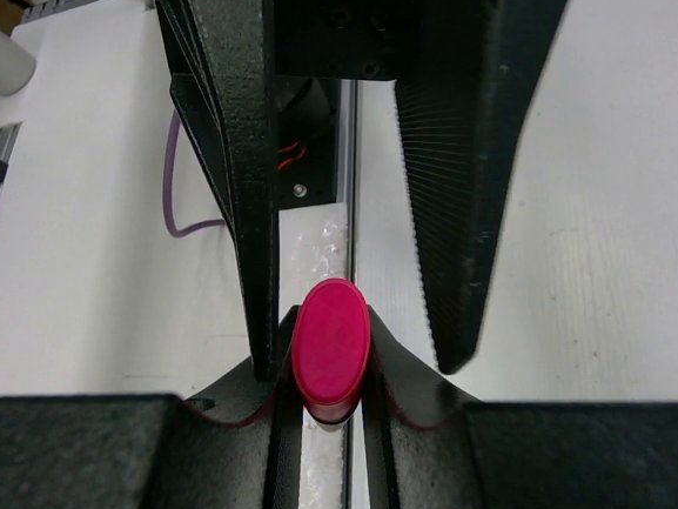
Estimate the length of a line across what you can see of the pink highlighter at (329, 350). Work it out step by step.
Real span ≈ 2.9 cm
Opposite edges: (317, 420), (343, 279)
Span in pixels = √((343 - 317)² + (420 - 279)²) = 143 px
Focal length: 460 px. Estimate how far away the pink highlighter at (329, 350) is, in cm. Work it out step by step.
Depth = focal length · real span / span in pixels = 460 · 2.9 / 143 = 9.3 cm
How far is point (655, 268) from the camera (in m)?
0.348
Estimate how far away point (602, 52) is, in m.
0.424
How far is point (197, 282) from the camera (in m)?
0.472
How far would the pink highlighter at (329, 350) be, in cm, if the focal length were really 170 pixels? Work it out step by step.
Depth = focal length · real span / span in pixels = 170 · 2.9 / 143 = 3.4 cm
